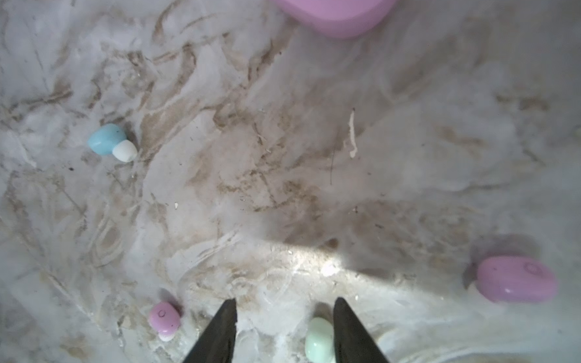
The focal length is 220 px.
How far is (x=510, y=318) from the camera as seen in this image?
9.5cm

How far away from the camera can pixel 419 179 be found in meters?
0.094

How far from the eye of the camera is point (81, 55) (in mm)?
133

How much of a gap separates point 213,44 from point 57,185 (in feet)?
0.554

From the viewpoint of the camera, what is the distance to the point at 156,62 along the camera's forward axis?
119 millimetres

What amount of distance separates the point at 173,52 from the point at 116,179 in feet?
0.296

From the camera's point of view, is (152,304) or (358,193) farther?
(152,304)

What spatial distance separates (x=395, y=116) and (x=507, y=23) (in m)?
0.042

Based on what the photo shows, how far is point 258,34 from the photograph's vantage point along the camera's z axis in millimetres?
100

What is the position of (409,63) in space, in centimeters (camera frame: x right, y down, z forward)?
(4.6, -4.3, 8.7)

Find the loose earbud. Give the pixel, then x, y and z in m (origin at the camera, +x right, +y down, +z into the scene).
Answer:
(318,341), at (0.015, 0.082, 0.119)

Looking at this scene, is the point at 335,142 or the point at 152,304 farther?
the point at 152,304

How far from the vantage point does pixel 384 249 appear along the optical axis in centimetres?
10.4

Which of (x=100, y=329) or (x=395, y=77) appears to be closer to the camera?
(x=395, y=77)

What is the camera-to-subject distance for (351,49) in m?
0.091

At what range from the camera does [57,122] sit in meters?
0.152

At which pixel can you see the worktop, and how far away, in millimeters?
[282,161], 110 millimeters

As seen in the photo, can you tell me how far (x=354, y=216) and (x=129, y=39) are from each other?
15.0cm

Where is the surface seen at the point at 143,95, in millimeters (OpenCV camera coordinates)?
(-85, -46, 126)
